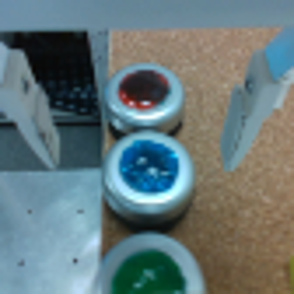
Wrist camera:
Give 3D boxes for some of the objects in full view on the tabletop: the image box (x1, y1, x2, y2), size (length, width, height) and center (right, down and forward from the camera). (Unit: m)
silver jar blue gem: [102, 130, 196, 224], [0.065, 0.064, 0.045], [0.002, 0.027, 0.274] m

